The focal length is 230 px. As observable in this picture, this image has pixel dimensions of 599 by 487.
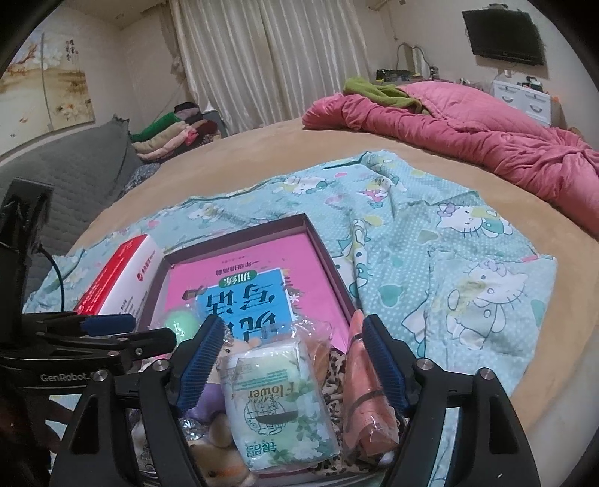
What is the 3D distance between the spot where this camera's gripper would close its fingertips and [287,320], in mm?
94

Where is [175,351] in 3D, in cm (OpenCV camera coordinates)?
(-4.7, 3.7, 7.7)

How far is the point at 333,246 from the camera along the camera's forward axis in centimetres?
29.8

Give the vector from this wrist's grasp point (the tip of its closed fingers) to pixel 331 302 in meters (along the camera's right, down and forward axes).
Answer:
(0.035, 0.010, 0.097)

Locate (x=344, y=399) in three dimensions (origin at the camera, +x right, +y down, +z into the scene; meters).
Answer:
(0.027, 0.077, 0.107)

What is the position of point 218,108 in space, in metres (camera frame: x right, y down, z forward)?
(-0.891, -1.711, 2.181)

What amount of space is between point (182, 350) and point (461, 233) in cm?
31.7

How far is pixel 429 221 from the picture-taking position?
0.278 m

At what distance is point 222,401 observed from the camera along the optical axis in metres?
0.115

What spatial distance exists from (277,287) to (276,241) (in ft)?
0.278

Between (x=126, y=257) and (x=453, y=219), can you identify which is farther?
(x=453, y=219)

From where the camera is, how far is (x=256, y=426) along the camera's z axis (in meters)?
0.101

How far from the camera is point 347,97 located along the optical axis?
2.616 ft

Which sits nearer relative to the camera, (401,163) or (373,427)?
(373,427)

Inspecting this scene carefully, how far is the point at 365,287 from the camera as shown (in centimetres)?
20.8

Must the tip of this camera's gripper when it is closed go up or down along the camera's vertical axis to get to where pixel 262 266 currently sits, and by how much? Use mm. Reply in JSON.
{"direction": "up", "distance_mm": 24}

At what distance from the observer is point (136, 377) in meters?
0.062

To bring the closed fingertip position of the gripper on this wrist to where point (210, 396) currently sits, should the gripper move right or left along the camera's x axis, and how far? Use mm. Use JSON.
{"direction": "left", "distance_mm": 52}

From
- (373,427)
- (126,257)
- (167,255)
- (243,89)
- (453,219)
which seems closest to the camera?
(373,427)

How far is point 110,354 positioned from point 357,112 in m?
0.959

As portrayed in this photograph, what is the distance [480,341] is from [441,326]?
0.044 metres

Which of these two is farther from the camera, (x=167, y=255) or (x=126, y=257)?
(x=167, y=255)

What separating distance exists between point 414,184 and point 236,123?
2614 mm

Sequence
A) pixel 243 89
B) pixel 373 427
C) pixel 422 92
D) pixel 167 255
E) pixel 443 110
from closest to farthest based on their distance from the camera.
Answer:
pixel 373 427 → pixel 167 255 → pixel 443 110 → pixel 422 92 → pixel 243 89

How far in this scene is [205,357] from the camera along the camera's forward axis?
0.278 feet

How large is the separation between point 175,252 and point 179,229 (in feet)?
0.580

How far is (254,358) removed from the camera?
118 millimetres
